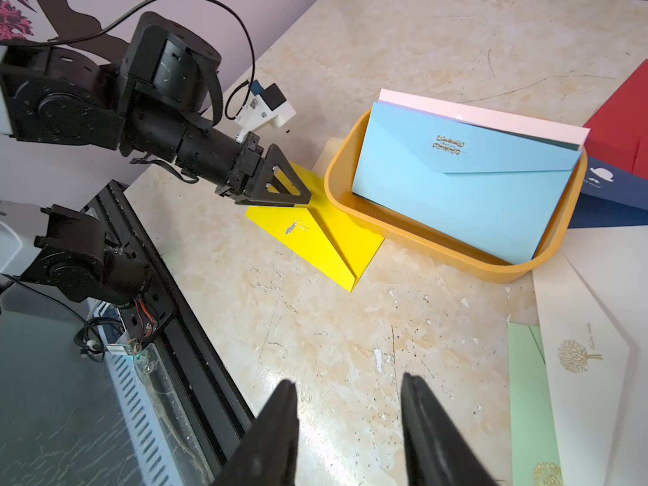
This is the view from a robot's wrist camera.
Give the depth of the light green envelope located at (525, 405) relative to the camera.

24.6 centimeters

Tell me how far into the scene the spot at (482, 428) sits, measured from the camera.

25.3 centimeters

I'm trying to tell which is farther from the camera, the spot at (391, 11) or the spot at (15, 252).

the spot at (391, 11)

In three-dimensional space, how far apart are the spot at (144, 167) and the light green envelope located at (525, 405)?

80.8 centimeters

